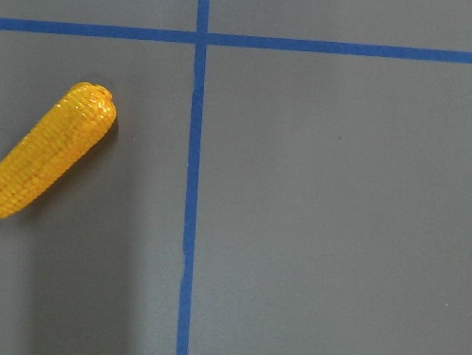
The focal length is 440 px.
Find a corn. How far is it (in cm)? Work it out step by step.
Pixel: (83, 116)
Opposite edges: (26, 135), (63, 172)
Apparent size = sqrt((63 - 26)^2 + (172 - 135)^2) = 52 px
Physical size ≈ 4.1 cm
Depth = focal length * physical size / apparent size = 440 * 4.1 / 52 = 34.7 cm
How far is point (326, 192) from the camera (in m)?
0.380
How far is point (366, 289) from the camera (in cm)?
38.0
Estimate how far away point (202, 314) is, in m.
0.372
